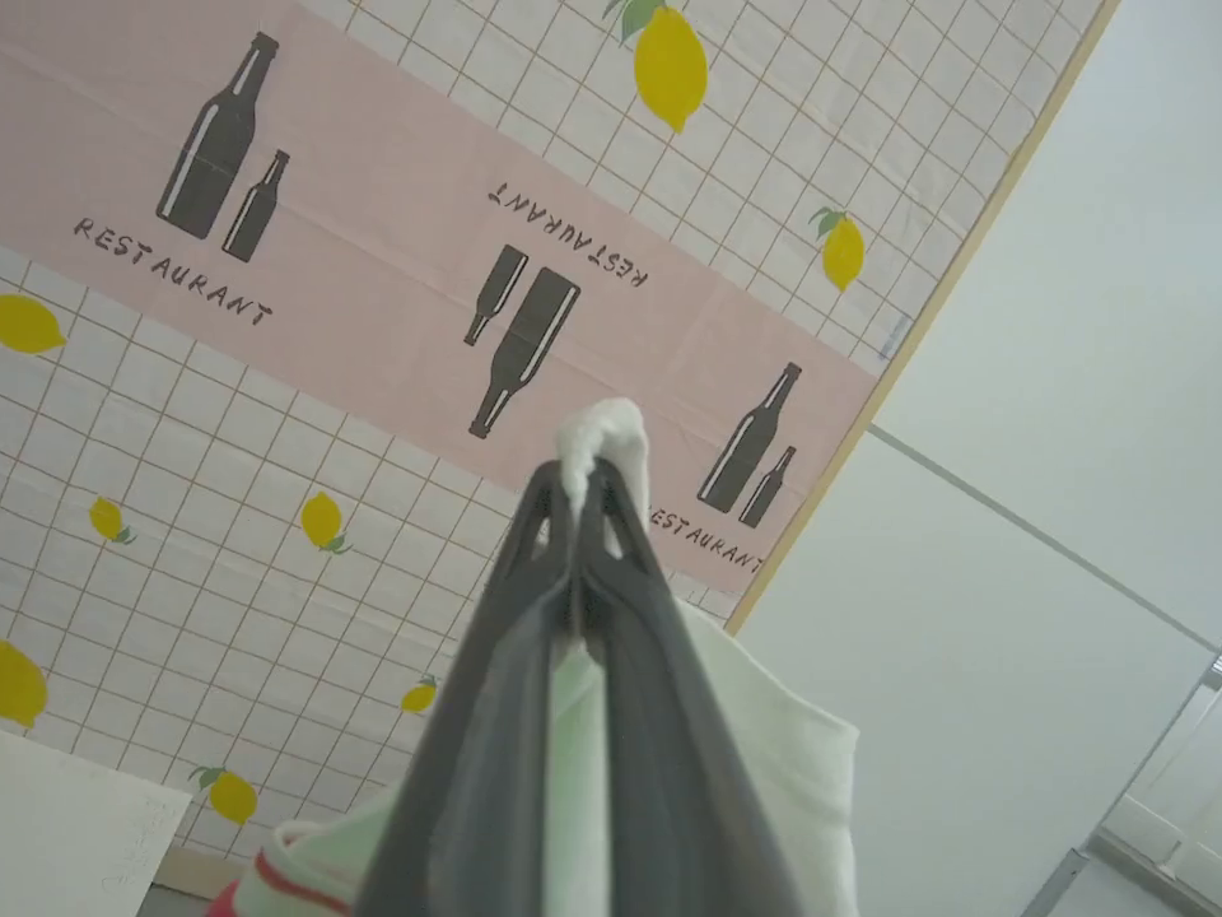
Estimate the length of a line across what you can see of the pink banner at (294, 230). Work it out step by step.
Physical size ~ 30.9 cm
Edges: (233, 355), (380, 58)
Size in pixels = sqrt((380 - 233)**2 + (355 - 58)**2) = 331 px
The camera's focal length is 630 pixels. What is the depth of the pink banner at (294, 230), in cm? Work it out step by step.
Distance from the camera = focal length * physical size / size in pixels = 630 * 30.9 / 331 = 58.8 cm
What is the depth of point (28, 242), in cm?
56.1
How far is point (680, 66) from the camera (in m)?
0.60
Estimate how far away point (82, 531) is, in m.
0.62
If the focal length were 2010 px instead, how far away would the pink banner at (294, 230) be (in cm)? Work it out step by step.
Distance from the camera = focal length * physical size / size in pixels = 2010 * 30.9 / 331 = 187.6 cm
